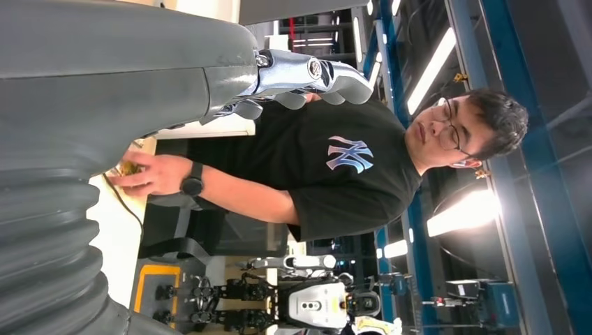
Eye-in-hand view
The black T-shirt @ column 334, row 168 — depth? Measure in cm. It's 70.5 centimeters away.
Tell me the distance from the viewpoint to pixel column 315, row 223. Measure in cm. It's roughly 66.5 centimeters from the lens.
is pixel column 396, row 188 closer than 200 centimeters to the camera Yep
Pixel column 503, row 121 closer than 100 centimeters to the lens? Yep
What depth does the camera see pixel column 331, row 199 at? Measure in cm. 67.6 centimeters or so.
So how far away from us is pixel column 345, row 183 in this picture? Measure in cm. 70.1 centimeters, roughly.
